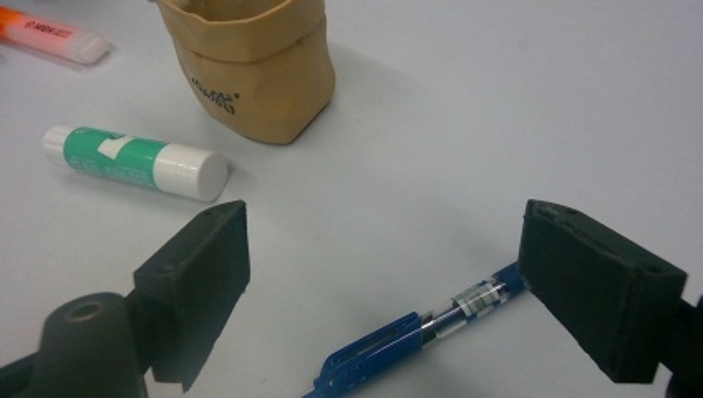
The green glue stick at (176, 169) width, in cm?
Around 2.4 centimeters across.
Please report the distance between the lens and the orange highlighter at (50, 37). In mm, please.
Somewhere near 254 millimeters.
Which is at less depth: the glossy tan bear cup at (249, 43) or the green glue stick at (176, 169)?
Should be the glossy tan bear cup.
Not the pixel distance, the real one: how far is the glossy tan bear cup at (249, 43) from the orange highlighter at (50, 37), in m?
approx 0.208 meters
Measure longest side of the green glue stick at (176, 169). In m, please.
It comes to about 0.098 meters.
